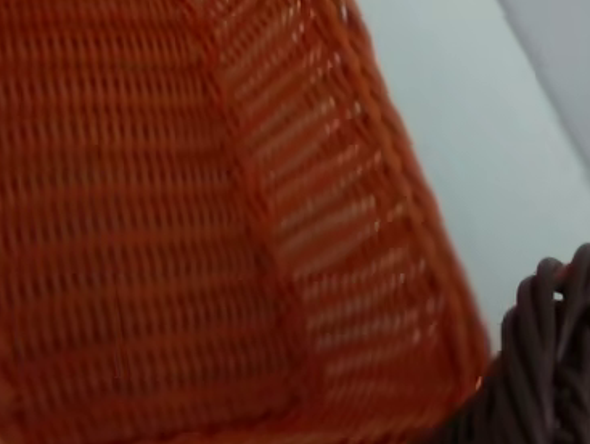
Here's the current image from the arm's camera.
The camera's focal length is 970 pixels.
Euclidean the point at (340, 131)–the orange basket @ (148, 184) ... 88 millimetres.
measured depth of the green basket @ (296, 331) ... Not in the image.
